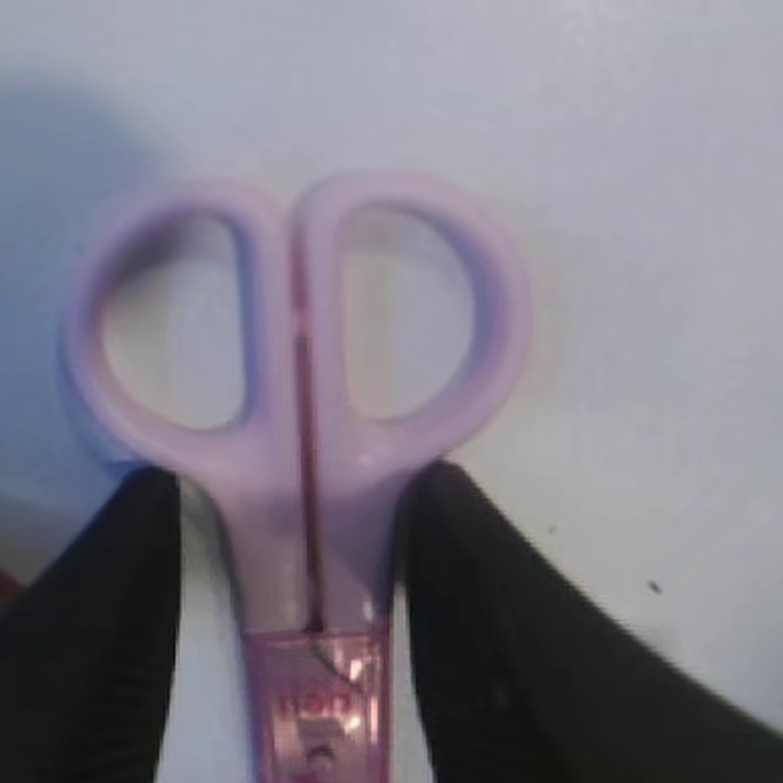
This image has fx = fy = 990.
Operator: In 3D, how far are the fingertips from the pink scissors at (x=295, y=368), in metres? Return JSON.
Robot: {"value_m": 0.024}
